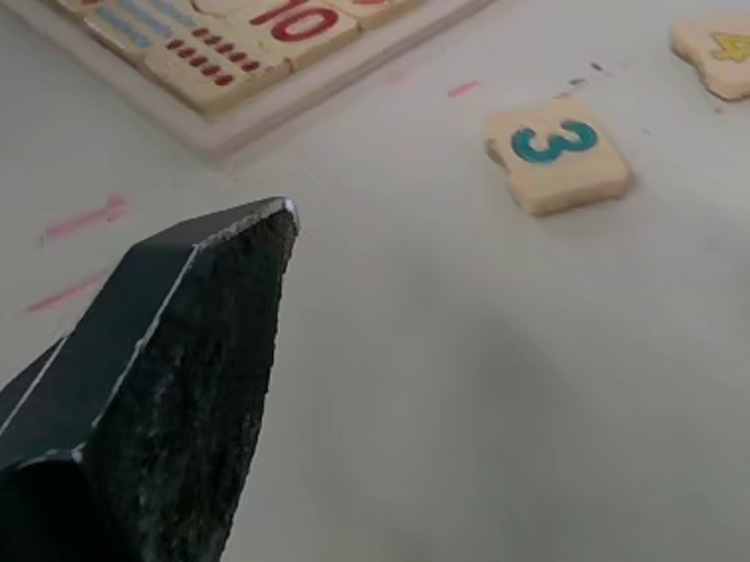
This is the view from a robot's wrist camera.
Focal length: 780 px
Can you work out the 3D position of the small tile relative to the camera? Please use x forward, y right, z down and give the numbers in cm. 19.0, 1.7, -0.6
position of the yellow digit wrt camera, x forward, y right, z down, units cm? 22.3, 7.2, -3.7
